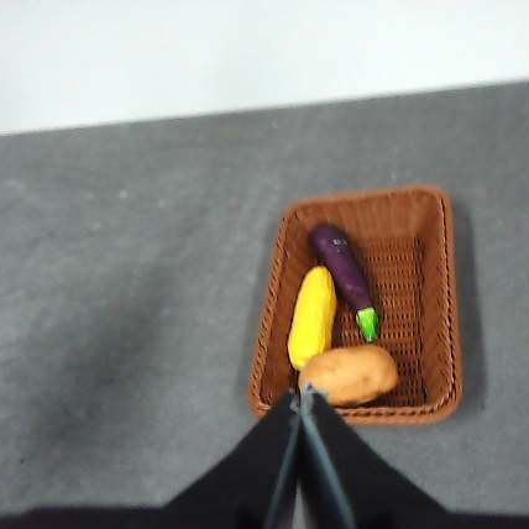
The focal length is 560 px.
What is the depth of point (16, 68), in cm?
93.2
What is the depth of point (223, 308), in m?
0.671
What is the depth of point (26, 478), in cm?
59.5
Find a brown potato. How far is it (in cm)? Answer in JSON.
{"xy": [347, 375], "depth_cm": 49.8}
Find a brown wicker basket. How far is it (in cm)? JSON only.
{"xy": [422, 247], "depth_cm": 63.5}
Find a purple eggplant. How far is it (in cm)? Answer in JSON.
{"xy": [341, 260], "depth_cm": 60.2}
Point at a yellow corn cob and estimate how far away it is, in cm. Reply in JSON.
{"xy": [313, 315], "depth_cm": 56.3}
